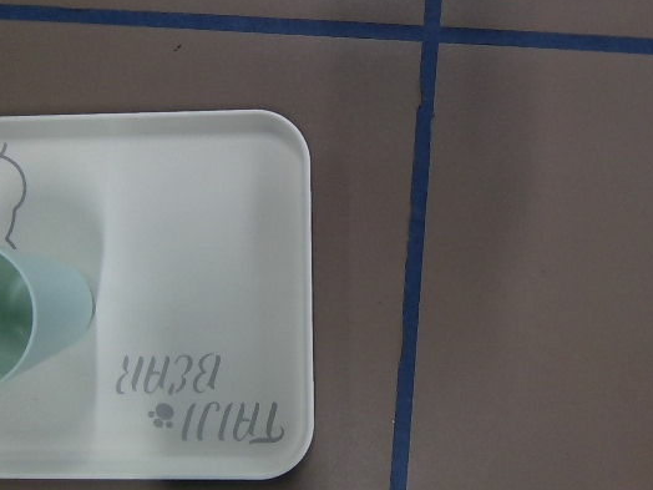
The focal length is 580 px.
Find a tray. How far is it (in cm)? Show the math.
Pixel: (180, 211)
Opposite edges: (127, 115), (127, 478)
Span in the image = 478 − 115 = 363 px
True span ≈ 22.3 cm
Distance = focal length × true span ÷ span in the image = 580 × 22.3 ÷ 363 = 35.6 cm
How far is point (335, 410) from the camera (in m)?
0.353
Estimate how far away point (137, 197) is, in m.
0.360
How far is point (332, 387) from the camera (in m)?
0.353
